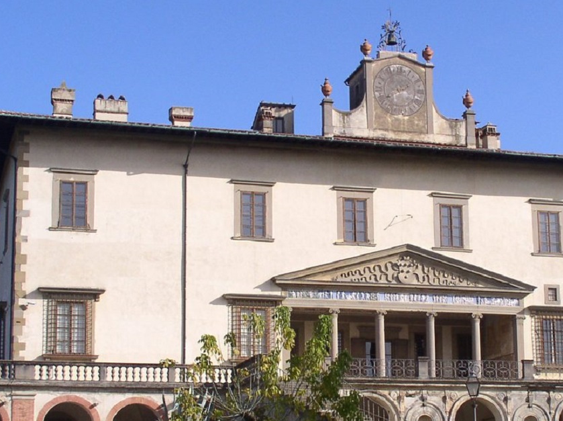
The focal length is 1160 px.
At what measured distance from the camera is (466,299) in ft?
130

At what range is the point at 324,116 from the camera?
134 ft

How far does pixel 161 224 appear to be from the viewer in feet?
126

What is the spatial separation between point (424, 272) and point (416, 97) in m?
6.75

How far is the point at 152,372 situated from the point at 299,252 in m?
6.58

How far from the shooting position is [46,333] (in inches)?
1440

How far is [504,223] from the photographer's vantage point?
41.0 metres

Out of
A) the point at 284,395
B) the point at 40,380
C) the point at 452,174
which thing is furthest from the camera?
the point at 452,174

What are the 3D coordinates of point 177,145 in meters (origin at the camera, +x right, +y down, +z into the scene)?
(-3.42, -2.14, 38.97)

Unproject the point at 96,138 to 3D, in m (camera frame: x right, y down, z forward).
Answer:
(-5.99, -2.31, 38.45)

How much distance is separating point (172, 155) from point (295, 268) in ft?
18.2

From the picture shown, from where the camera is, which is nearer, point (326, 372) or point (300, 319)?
point (326, 372)

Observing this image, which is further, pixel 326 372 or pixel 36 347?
pixel 36 347

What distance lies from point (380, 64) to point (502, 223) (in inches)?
282

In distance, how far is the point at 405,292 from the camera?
3897cm

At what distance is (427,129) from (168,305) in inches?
453

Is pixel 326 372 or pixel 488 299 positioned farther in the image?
pixel 488 299

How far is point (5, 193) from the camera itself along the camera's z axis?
41.1 meters

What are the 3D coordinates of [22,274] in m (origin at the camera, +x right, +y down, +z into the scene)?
(-8.06, 2.02, 36.84)

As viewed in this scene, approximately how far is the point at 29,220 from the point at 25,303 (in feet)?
8.67

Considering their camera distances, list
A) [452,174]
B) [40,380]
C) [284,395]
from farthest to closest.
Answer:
[452,174]
[40,380]
[284,395]

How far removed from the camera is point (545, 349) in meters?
40.1

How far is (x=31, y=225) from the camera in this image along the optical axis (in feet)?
122
